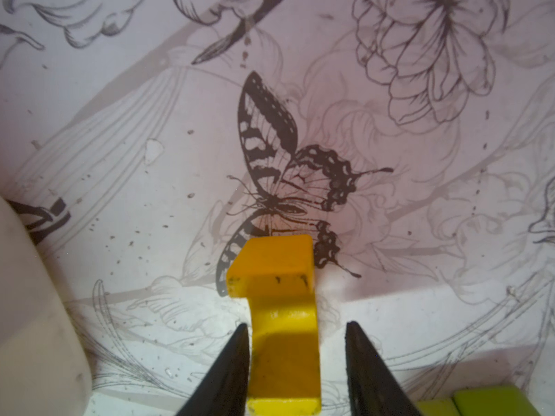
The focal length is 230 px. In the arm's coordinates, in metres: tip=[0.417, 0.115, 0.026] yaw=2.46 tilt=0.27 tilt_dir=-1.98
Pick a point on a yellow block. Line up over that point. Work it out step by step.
Yellow block: at (279, 288)
Going straight down, the gripper lands at: (298, 337)
Offset right in the image: about -0.006 m
Offset up in the image: about 0.026 m
Image right, in the arm's axes = (cos(yaw), sin(yaw)) = (cos(2.46), sin(2.46)) = (-0.777, 0.630)
Image up, in the arm's axes = (-sin(yaw), cos(yaw)) = (-0.630, -0.777)
Move = offset right * image right + offset up * image up = -0.006 * (-0.777, 0.630) + 0.026 * (-0.630, -0.777) = (-0.012, -0.024) m
Goal = tip + move = (0.417, 0.115) + (-0.012, -0.024) = (0.405, 0.091) m
Distance to move = sqrt((-0.012)^2 + (-0.024)^2) = 0.027 m
Lined up before the move (within 0.02 m)? 0.027 >= 0.02, so no
